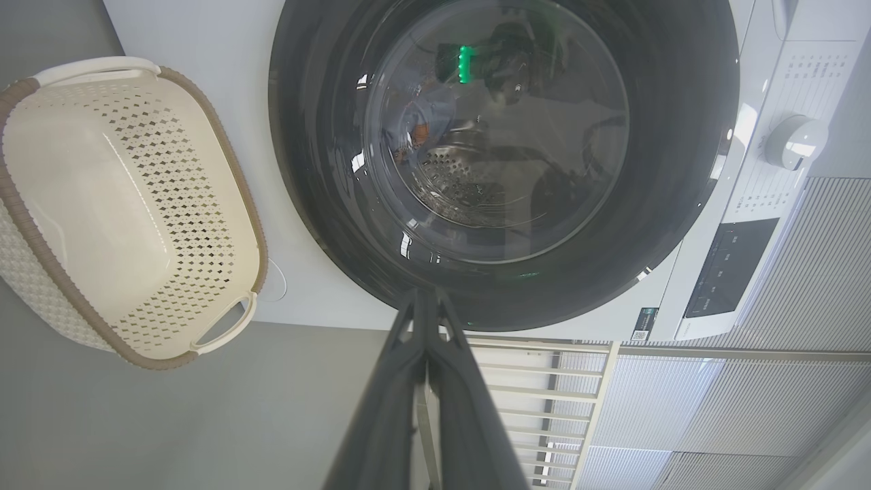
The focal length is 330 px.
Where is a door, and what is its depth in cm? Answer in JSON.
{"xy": [314, 169], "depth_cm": 37.3}
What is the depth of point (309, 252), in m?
0.48
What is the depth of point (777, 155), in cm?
32.5
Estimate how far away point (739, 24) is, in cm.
27.4
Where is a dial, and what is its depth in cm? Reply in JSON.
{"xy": [790, 139], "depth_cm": 31.2}
